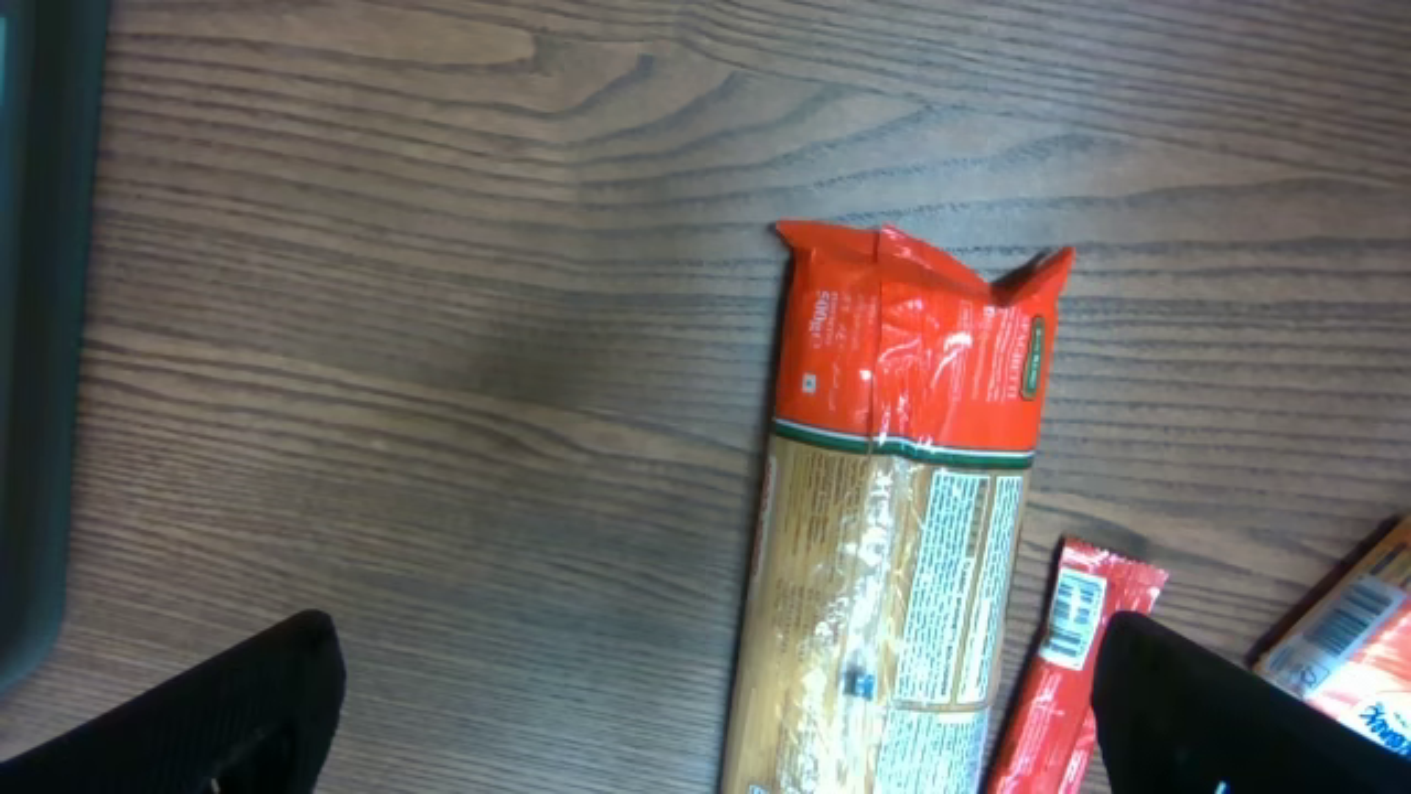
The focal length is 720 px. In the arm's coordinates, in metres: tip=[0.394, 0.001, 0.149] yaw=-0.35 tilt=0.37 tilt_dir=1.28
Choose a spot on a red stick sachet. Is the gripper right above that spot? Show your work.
Red stick sachet: pixel (1110, 585)
Where the gripper would land: (717, 456)
Error right in the picture: about 0.133 m
Error up in the picture: about -0.042 m
Picture right, in the arm's axes = (cos(yaw), sin(yaw)) = (cos(-0.35), sin(-0.35)) = (0.939, -0.343)
Picture up, in the arm's axes = (-sin(yaw), cos(yaw)) = (0.343, 0.939)
Move = error right * picture right + error up * picture up = 0.133 * (0.939, -0.343) + (-0.042) * (0.343, 0.939) = (0.110, -0.085) m
Target = tip + move = (0.394, 0.001) + (0.110, -0.085) = (0.504, -0.084) m
Distance to move = sqrt(0.110^2 + (-0.085)^2) = 0.139 m
Lined up (within 0.02 m)? 0.139 >= 0.02, so no
